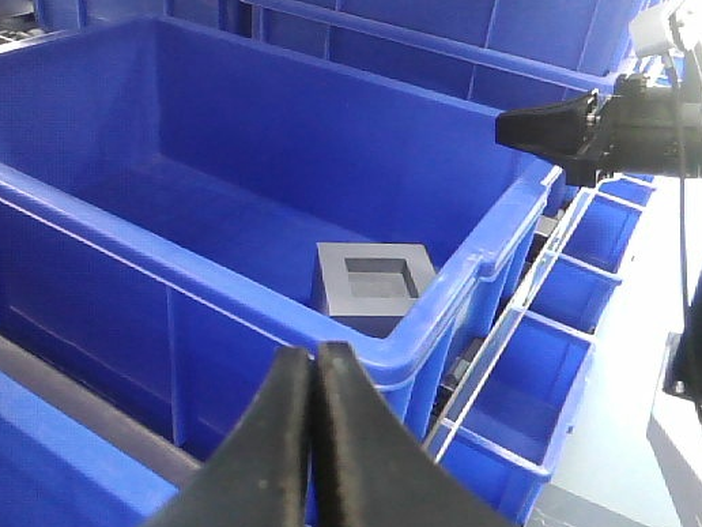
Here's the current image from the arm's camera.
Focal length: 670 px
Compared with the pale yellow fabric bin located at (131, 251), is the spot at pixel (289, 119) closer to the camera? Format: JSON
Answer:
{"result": null}
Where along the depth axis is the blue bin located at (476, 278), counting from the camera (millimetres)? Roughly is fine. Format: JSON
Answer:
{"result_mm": 395}
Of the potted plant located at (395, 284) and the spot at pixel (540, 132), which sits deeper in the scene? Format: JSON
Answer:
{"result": null}
